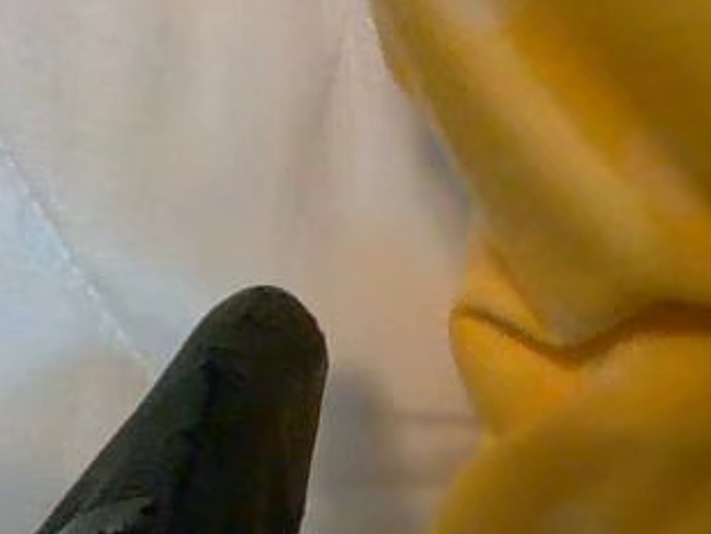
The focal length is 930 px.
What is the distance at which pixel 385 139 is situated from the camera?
131mm

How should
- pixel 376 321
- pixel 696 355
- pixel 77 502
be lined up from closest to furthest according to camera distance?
pixel 77 502 < pixel 696 355 < pixel 376 321

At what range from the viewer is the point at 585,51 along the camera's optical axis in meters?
0.08

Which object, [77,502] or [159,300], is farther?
[159,300]

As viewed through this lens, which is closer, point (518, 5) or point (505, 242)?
point (518, 5)

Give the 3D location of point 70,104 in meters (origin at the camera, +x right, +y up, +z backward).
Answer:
(-0.039, 0.023, -0.136)

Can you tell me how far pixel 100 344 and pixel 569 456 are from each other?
6.6cm

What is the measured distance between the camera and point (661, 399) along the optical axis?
3.90 inches

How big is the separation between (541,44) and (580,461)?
49mm

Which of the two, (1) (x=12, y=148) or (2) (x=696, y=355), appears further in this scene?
(1) (x=12, y=148)

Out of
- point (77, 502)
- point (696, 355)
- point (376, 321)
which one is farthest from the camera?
point (376, 321)

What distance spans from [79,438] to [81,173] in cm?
3.7

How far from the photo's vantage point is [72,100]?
13.6 centimetres

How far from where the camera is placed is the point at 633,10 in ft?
0.26

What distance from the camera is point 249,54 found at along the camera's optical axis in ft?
0.44

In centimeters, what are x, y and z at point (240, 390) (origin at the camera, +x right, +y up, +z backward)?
(-1.0, -1.1, -8.3)

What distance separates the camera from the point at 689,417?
3.83 inches

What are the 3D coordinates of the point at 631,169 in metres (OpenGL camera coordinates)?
(0.026, 0.009, -0.087)

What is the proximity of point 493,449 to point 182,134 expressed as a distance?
6.1 cm

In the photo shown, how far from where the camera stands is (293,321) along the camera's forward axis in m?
0.10

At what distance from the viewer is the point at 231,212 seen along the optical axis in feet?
0.44

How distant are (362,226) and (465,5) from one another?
0.152ft

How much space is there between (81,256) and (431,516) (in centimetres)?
6.0
